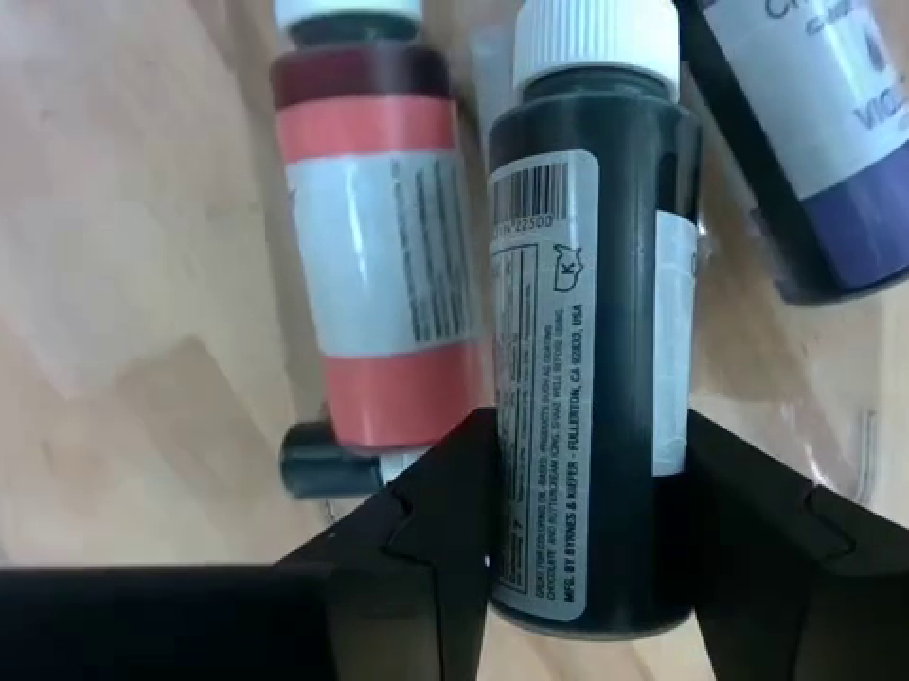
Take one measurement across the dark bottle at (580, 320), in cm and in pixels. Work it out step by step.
Physical span ≈ 2.9 cm
Opposite edges: (495, 320), (692, 320)
Apparent span = 692 - 495 = 197 px
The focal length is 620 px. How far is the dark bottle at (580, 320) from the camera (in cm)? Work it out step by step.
Depth = focal length · physical span / apparent span = 620 · 2.9 / 197 = 9.1 cm
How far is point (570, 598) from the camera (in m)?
0.084
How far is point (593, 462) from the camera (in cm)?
8.4
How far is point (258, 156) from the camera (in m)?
0.155
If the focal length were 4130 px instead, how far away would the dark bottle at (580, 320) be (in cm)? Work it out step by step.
Depth = focal length · physical span / apparent span = 4130 · 2.9 / 197 = 60.8 cm
